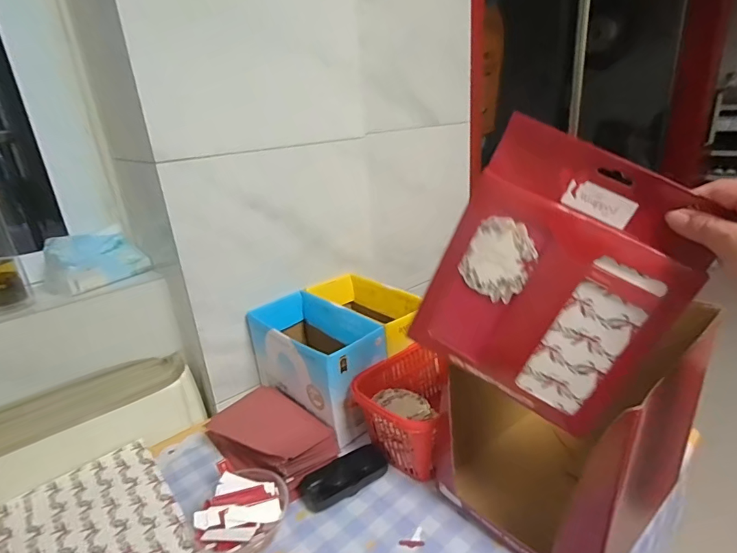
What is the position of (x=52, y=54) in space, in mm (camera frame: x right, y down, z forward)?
(-484, -340, 691)

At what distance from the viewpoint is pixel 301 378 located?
0.649 m

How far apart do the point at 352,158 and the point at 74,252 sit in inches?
18.82

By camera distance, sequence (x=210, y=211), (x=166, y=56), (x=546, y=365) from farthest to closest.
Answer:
1. (x=210, y=211)
2. (x=166, y=56)
3. (x=546, y=365)

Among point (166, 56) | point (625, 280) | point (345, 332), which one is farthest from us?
point (345, 332)

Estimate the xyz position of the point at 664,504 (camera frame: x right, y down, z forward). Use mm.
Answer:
(360, 278, 518)

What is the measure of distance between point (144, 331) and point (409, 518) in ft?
1.735

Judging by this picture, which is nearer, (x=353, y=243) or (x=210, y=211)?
(x=210, y=211)

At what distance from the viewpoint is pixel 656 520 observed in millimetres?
502

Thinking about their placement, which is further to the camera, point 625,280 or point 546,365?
point 546,365

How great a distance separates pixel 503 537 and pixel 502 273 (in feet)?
0.973

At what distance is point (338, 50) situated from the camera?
0.740 meters

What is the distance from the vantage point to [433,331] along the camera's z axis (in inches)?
17.27

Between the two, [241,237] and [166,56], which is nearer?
[166,56]

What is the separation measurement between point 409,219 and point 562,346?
2.460 ft

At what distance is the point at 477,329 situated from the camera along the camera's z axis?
16.55 inches

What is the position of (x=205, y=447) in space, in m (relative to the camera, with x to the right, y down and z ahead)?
(-0.248, 0.261, 0.672)

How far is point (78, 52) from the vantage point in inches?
27.93

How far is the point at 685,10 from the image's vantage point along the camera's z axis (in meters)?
2.161

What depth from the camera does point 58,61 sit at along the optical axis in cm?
69.8

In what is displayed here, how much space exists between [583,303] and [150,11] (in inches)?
23.74

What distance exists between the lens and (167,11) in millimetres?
564

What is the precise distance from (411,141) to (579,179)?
0.755 m
